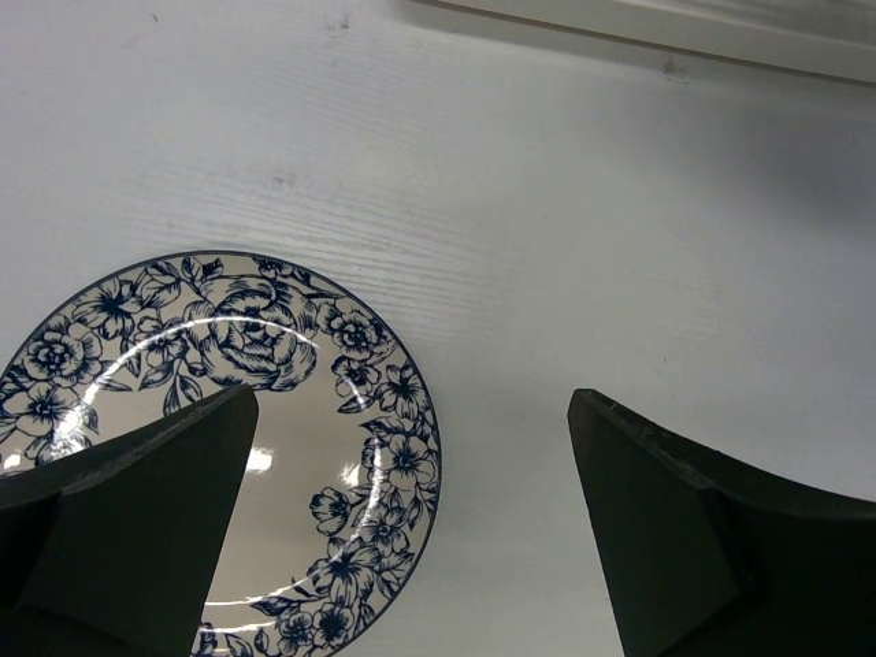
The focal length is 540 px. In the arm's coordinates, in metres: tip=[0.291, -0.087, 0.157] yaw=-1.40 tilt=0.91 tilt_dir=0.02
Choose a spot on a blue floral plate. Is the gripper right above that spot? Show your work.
Blue floral plate: pixel (336, 507)
Where the gripper would land: (375, 371)
Gap right in the image: about -0.019 m
Gap up in the image: about -0.072 m
Image right, in the arm's axes = (cos(yaw), sin(yaw)) = (cos(-1.40), sin(-1.40)) = (0.170, -0.985)
Image up, in the arm's axes = (-sin(yaw), cos(yaw)) = (0.985, 0.170)
Move = gap right * image right + gap up * image up = -0.019 * (0.170, -0.985) + (-0.072) * (0.985, 0.170) = (-0.074, 0.006) m
Target = tip + move = (0.291, -0.087) + (-0.074, 0.006) = (0.217, -0.081) m
Distance to move = sqrt((-0.074)^2 + 0.006^2) = 0.074 m
Lined up (within 0.02 m)? 0.074 >= 0.02, so no
